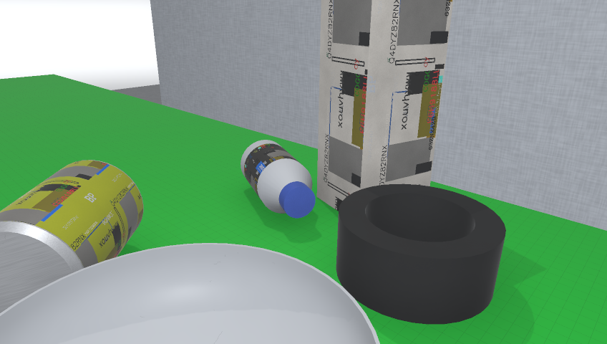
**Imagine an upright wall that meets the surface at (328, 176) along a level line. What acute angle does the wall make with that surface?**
0 degrees

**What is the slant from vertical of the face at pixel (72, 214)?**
52 degrees

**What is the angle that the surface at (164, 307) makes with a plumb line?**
53 degrees

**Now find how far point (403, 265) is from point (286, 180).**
6.0 inches

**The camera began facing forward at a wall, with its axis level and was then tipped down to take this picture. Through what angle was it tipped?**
21 degrees

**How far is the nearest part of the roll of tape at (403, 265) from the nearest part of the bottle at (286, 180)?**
1.7 inches

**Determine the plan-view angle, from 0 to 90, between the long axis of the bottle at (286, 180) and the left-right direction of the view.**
68 degrees

